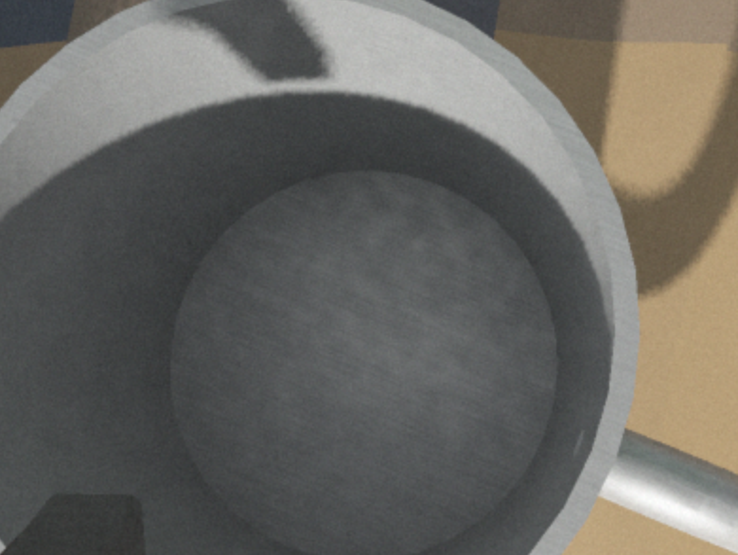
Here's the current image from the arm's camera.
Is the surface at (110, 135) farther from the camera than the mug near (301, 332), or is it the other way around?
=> The mug near (301, 332).
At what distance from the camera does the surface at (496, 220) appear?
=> 0.210 m.
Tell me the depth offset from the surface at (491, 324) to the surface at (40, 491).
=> -0.070 m.
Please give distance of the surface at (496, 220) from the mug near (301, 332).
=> 0.049 m.
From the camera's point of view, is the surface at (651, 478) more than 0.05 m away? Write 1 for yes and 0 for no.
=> 1
